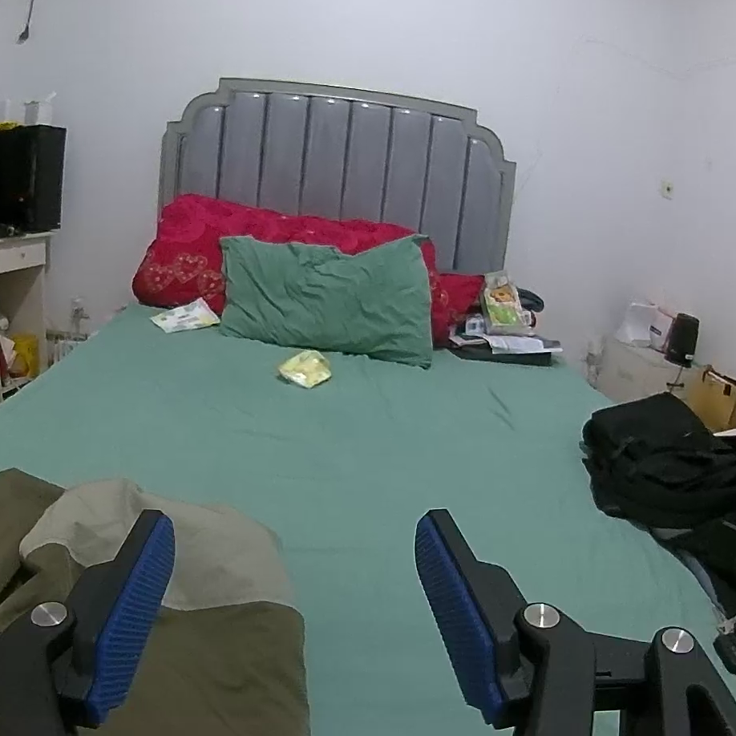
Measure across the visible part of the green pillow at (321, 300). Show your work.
True size ≈ 57.3 cm
Edge pixels: (227, 300), (430, 301)
Size in the image = √((430 − 227)² + (301 − 300)²) = 203 px
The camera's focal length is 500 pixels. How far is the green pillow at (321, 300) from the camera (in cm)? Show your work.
Depth = focal length × true size ÷ size in the image = 500 × 57.3 ÷ 203 = 141.1 cm
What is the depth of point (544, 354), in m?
1.36
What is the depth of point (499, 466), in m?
0.78
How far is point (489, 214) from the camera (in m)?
1.79
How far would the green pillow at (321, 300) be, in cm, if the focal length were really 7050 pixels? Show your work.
Depth = focal length × true size ÷ size in the image = 7050 × 57.3 ÷ 203 = 1990.0 cm
